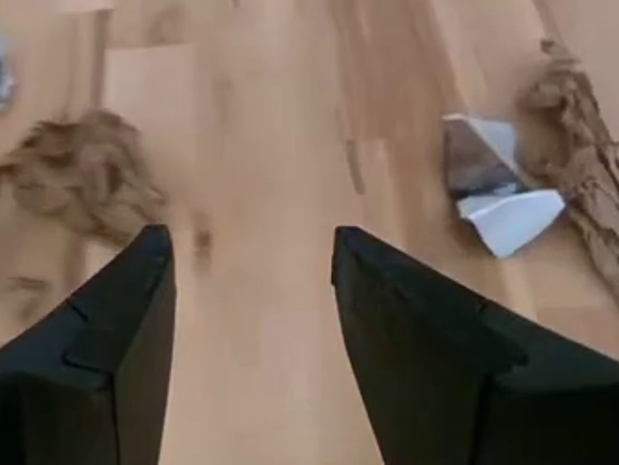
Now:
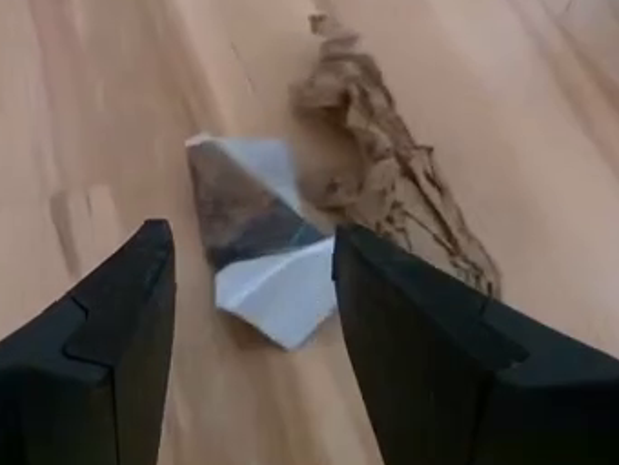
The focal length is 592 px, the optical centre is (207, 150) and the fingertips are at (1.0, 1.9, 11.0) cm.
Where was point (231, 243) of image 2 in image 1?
[466, 186]
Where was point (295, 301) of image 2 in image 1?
[508, 227]
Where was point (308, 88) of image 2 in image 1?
[534, 92]
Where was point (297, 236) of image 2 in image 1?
[513, 187]
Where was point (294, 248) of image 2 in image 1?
[510, 194]
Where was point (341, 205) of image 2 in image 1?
[548, 173]
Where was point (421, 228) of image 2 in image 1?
[606, 197]
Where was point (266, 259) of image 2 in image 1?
[492, 198]
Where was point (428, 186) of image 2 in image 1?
[616, 170]
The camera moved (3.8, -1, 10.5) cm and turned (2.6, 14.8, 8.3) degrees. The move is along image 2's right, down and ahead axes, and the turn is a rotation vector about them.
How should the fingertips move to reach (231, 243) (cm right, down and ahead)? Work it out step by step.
Same point in image 1: (466, 186)
Lens distortion: small
With the camera's turn undone = (466, 186) rotated by (-2.6, -14.8, -8.3) degrees = (304, 185)
Disparity in x = 304 - 231 = 73 px
Pixels from centre = 304 - 207 = 97 px
Depth = (focal length * move right - pixels from centre * move ahead) / disparity = (592 * 3.8 - 97 * 10.5) / 73 = (2249.6 - 1018.5) / 73 = 1231.1 / 73 = 16.9 cm
Right of the camera = (x - centre x) * depth / focal length = (231 - 207) * 16.9 / 592 = 0.7 cm
Down from the camera = (y - centre y) * depth / focal length = (243 - 150) * 16.9 / 592 = 2.7 cm
From the fingertips = (right, down, depth) - fingertips = (0.7, 2.7, 16.9) - (1.0, 1.9, 11.0) = (-0.3, 0.8, 5.9) cm
Would the fingertips close on that exact spot? no
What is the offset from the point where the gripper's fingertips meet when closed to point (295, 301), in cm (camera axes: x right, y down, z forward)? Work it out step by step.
Same point in image 1: (508, 227)
Lens distortion: small
With the camera's turn undone = (508, 227) rotated by (-2.6, -14.8, -8.3) degrees = (345, 216)
Disparity in y = 216 - 301 = -85 px
Pixels from centre = 216 - 150 = 66 px
Depth = (focal length * move down - pixels from centre * move ahead) / disparity = (592 * (-1) - 66 * 10.5) / (-85) = (-592 - 693) / (-85) = -1285 / (-85) = 15.1 cm
Right of the camera = (x - centre x) * depth / focal length = (295 - 207) * 15.1 / 592 = 2.2 cm
Down from the camera = (y - centre y) * depth / focal length = (301 - 150) * 15.1 / 592 = 3.9 cm
From the fingertips = (right, down, depth) - fingertips = (2.2, 3.9, 15.1) - (1.0, 1.9, 11.0) = (1.2, 2.0, 4.1) cm
Would the fingertips close on that exact spot? no
